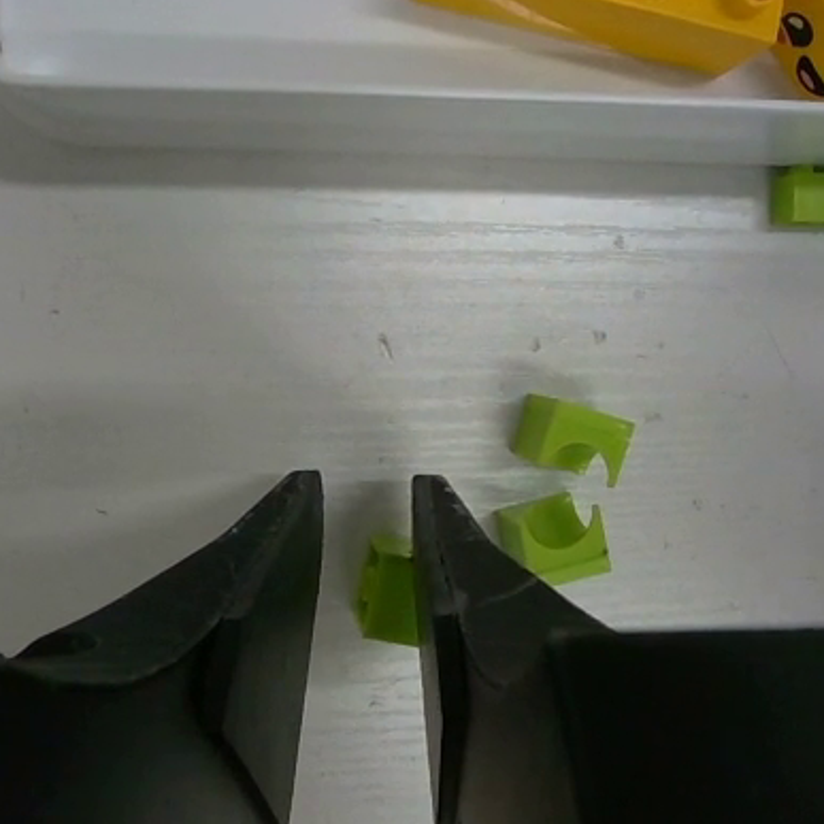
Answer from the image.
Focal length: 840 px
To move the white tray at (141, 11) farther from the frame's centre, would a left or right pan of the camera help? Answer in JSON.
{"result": "right"}

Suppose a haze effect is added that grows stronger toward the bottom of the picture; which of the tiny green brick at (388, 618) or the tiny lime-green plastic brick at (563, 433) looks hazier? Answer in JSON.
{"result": "the tiny green brick"}

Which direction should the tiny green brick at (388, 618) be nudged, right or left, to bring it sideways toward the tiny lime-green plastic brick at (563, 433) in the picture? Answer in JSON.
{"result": "right"}

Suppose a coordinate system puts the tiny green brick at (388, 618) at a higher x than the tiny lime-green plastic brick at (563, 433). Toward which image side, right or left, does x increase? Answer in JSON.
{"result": "left"}

